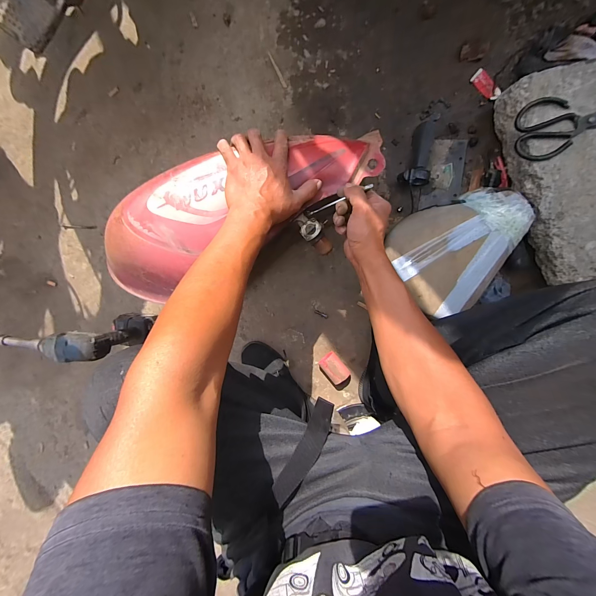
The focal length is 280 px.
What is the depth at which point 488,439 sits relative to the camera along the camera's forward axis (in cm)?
28.6

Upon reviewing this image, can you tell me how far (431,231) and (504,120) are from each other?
26.9 cm

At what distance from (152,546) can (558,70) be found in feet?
2.705

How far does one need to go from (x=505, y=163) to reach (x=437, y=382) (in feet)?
1.736

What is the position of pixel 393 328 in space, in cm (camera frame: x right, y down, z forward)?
(13.0, 4.1, 37.9)

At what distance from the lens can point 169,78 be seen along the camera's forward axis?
0.664 meters

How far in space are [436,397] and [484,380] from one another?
7.2 cm

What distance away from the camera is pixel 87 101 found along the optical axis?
2.290 ft

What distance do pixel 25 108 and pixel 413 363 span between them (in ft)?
3.575

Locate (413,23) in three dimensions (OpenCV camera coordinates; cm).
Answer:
(24.4, -58.0, 58.6)

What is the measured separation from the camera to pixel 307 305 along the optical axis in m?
0.692

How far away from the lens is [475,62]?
0.581m

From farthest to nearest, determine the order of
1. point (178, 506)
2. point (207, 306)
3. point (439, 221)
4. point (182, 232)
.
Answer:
point (439, 221) > point (182, 232) > point (207, 306) > point (178, 506)

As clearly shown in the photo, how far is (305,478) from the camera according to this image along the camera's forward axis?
0.363 meters

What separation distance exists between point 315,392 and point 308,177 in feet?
1.651

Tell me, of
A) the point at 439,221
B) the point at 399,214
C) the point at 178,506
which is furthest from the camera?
the point at 399,214

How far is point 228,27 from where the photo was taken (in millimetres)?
637

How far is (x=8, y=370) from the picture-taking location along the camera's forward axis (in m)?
0.790

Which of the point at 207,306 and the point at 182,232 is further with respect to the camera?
the point at 182,232

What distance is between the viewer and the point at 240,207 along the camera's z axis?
37.5 cm

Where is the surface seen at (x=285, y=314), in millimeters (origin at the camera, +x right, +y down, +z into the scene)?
(-32, 42, 700)

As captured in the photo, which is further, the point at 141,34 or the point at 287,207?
the point at 141,34

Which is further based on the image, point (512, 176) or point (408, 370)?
point (512, 176)
